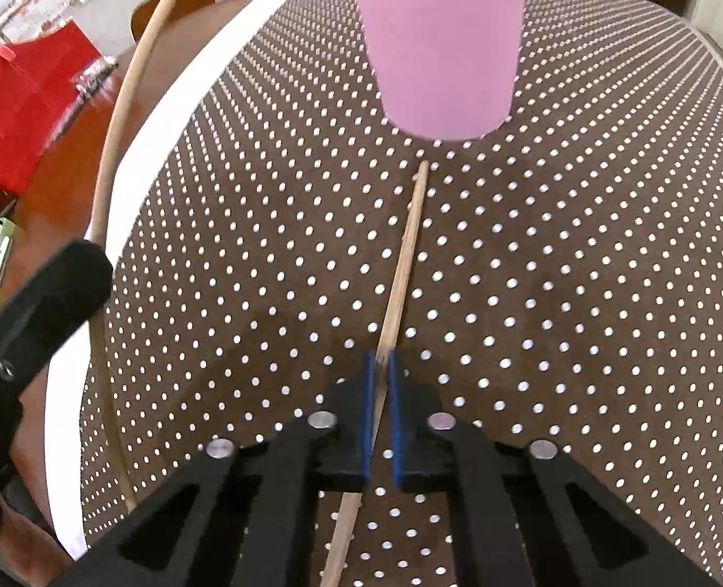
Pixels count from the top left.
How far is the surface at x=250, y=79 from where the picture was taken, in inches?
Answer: Approx. 9.0 inches.
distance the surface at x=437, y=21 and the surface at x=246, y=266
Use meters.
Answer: Approx. 0.152 meters.
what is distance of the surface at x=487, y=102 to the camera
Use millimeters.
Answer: Approx. 143 millimeters.
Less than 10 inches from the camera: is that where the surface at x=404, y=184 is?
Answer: Yes.
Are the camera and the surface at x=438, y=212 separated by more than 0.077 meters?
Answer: Yes.
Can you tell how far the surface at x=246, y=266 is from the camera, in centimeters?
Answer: Approx. 16.8 centimeters.
